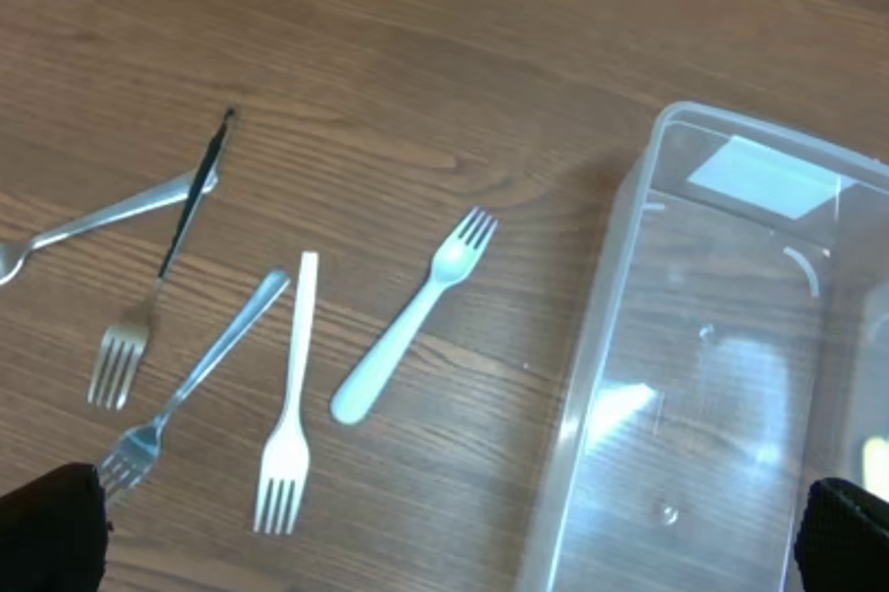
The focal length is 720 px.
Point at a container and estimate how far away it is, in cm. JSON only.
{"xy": [758, 353], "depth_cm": 47.7}
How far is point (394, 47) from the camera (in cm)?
50.9
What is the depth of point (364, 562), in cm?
41.2
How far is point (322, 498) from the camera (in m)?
0.419
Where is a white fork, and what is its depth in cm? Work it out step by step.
Location: (284, 454)
Edges: (275, 532), (315, 254)
Apparent size = sqrt((315 - 275)**2 + (532 - 254)**2) = 281 px
Actual size ~ 16.8 cm
Distance = focal length * actual size / apparent size = 720 * 16.8 / 281 = 43.0 cm
